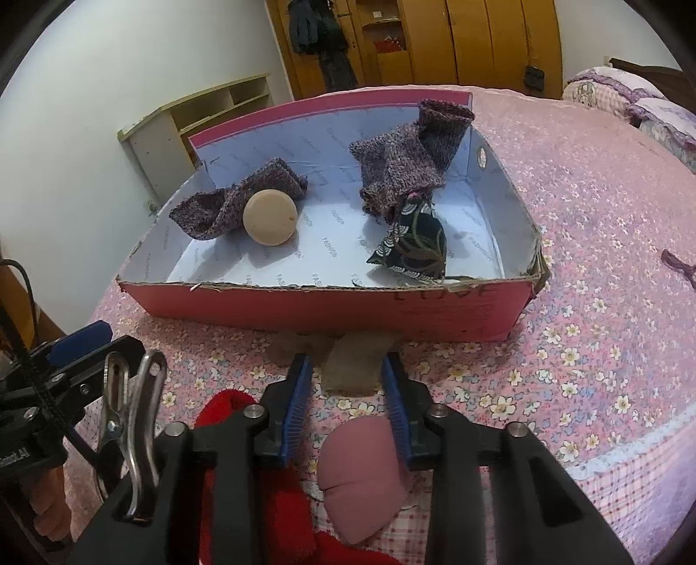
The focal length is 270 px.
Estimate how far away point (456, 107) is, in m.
0.121
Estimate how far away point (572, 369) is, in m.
0.101
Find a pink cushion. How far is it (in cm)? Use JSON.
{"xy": [361, 474], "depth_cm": 7.9}
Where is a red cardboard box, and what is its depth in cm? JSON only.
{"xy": [435, 311], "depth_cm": 11.0}
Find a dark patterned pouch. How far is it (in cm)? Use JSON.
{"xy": [413, 248], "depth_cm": 14.1}
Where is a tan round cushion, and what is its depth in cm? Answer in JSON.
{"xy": [270, 217], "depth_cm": 18.1}
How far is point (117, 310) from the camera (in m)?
0.210
